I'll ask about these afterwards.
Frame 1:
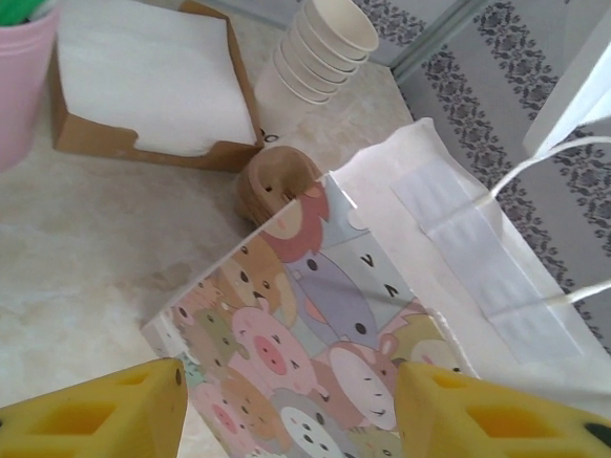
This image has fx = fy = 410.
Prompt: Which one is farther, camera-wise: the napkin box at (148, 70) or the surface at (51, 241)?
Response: the napkin box at (148, 70)

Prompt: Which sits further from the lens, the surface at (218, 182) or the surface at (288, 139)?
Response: the surface at (288, 139)

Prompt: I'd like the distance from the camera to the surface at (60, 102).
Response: 36.0 cm

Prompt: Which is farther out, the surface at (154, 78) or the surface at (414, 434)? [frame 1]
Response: the surface at (154, 78)

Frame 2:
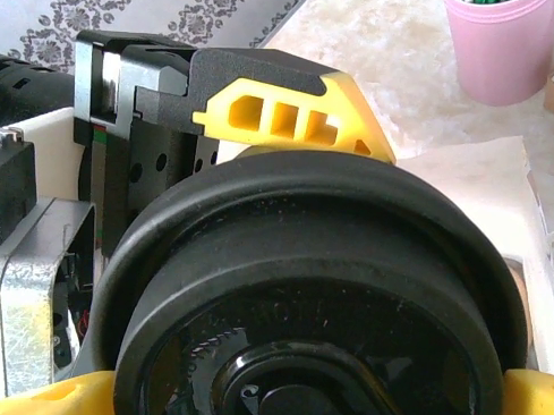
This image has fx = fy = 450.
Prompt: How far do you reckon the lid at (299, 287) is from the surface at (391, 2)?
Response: 68.9 cm

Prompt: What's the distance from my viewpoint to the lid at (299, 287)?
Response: 6.8 cm

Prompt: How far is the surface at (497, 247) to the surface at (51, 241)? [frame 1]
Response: 34.4 cm

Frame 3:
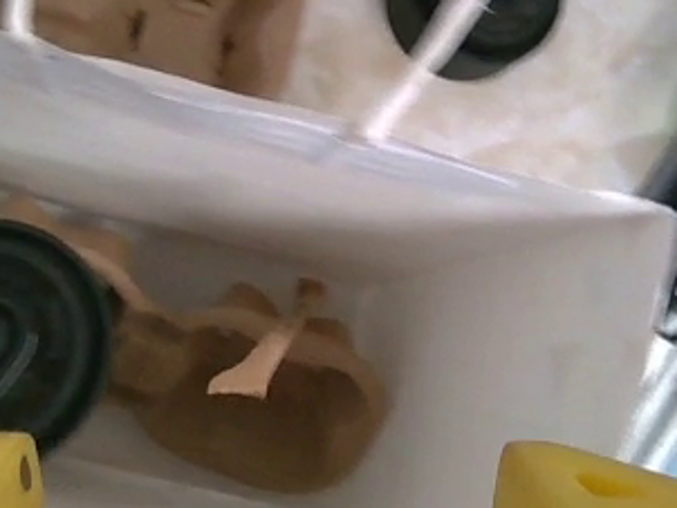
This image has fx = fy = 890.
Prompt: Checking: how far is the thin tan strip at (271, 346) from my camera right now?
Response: 36.0 cm

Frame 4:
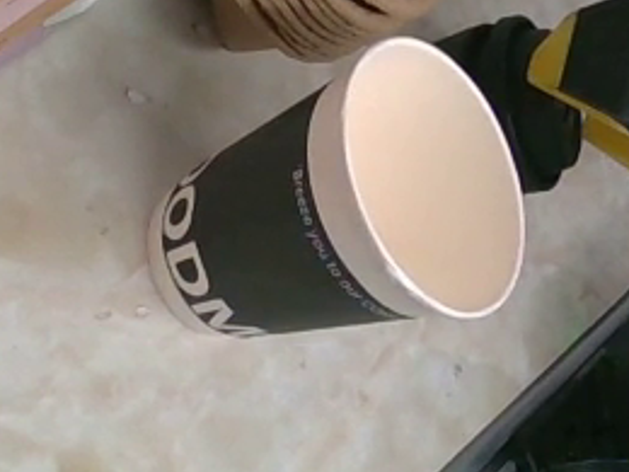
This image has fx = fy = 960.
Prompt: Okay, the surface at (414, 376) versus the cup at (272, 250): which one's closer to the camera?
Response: the cup at (272, 250)

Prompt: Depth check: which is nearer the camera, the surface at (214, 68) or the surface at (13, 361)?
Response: the surface at (13, 361)

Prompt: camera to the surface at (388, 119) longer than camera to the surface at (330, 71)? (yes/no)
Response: no

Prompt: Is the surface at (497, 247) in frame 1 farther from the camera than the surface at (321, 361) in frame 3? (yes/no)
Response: no

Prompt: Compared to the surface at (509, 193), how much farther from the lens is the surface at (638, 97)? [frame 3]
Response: 29.2 cm

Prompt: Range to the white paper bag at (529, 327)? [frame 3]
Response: 26.2 cm

